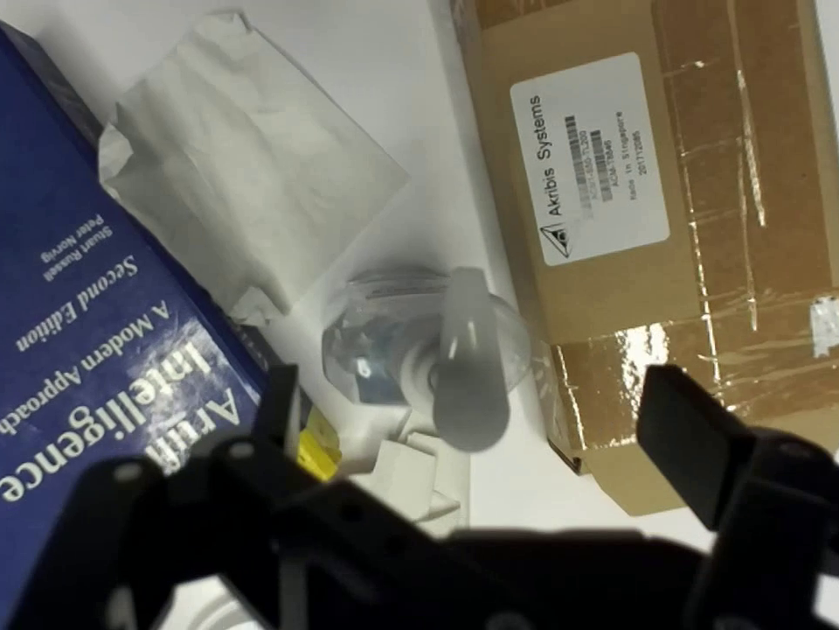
In this photo, would you say the brown box located at (x=720, y=298) is down or up from the white sticker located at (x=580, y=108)?
down

Is the white sticker too big across to fit between gripper fingers set to 3 cm? (yes/no)
yes

To get to the blue book, must the brown box located at (x=720, y=298) move right or left in the picture?
left

What should the robot do to move the white sticker located at (x=580, y=108) to where the blue book located at (x=13, y=351) is? Give the distances along the camera's left/right, up/down and forward/back. [cm]
23.8 cm to the left; 10.0 cm down; 1.5 cm forward

